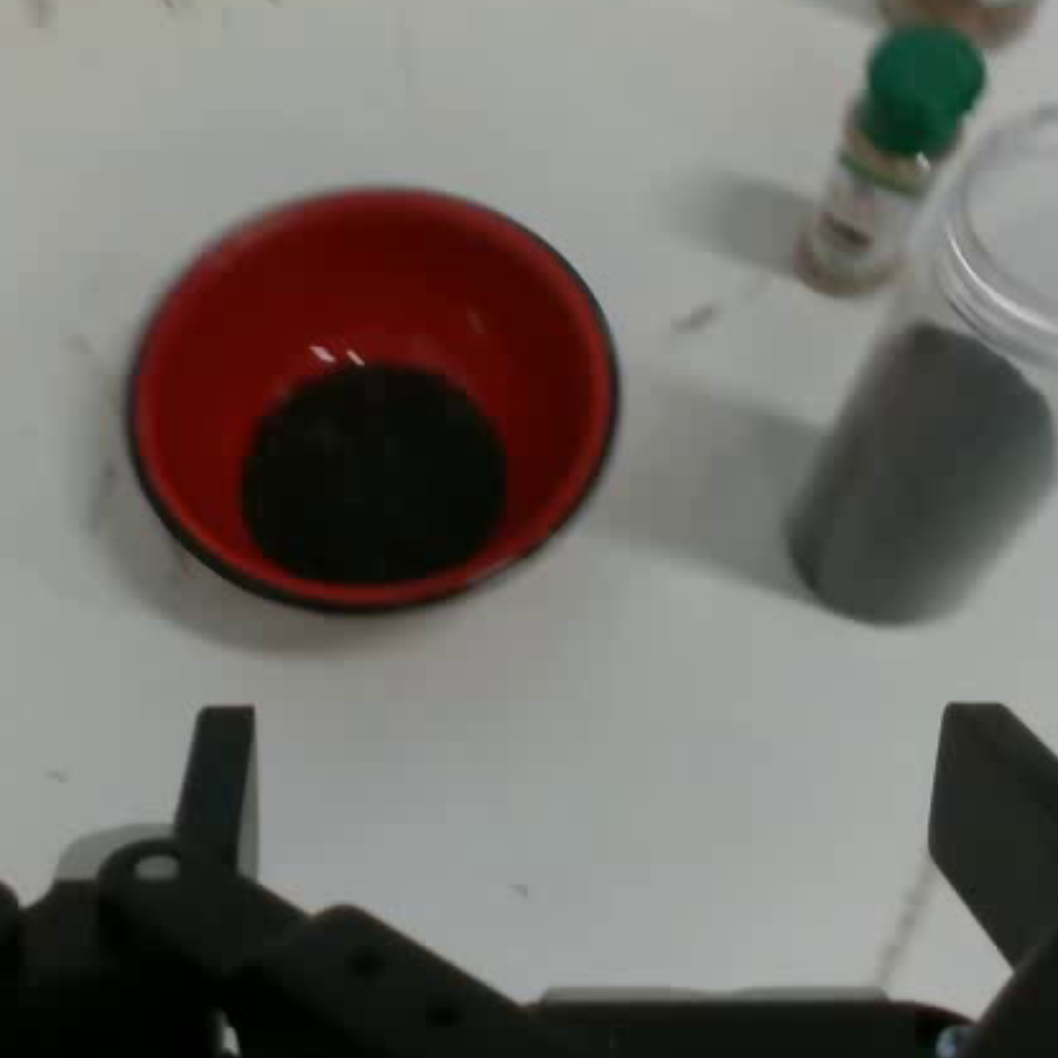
width of the bowl located at column 378, row 391: 15.1 cm
farther target (the jar located at column 972, row 401, the bowl located at column 378, row 391): the bowl
the jar located at column 972, row 401 ↔ the bowl located at column 378, row 391 distance: 21.0 cm
